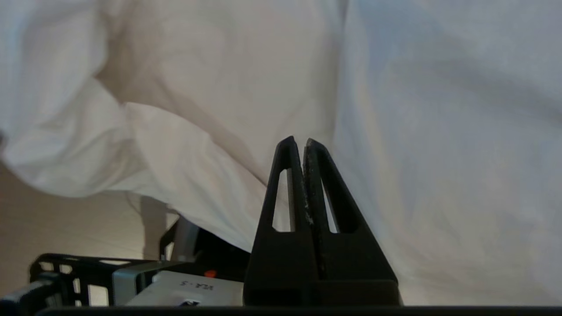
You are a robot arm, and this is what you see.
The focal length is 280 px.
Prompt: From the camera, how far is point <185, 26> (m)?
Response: 0.313 metres

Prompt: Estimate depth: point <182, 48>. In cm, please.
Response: 32.2 centimetres

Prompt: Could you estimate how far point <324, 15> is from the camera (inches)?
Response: 11.7 inches

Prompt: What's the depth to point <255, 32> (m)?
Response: 0.298 metres

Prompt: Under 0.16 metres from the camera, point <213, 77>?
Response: nope

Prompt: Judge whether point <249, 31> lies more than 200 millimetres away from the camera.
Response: yep

